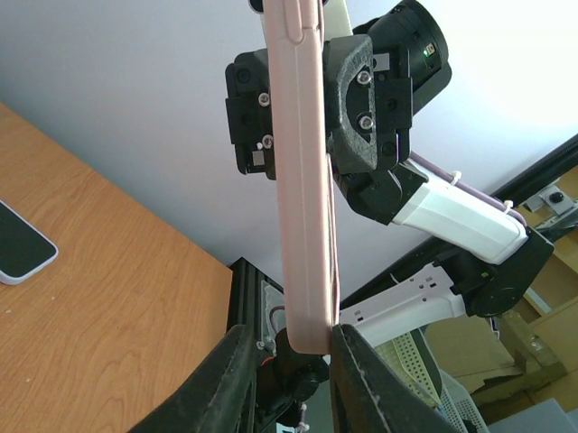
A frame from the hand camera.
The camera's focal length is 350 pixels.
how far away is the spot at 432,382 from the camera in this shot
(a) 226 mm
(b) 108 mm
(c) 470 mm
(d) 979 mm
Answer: d
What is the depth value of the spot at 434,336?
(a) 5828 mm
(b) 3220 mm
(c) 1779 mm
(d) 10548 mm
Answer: b
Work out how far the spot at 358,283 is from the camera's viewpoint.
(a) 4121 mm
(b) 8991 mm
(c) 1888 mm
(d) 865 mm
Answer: d
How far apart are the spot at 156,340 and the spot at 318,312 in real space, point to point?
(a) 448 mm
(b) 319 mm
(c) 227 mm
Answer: a
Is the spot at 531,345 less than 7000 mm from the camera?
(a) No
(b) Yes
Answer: b
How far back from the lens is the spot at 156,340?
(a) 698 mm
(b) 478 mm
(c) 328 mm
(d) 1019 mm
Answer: b
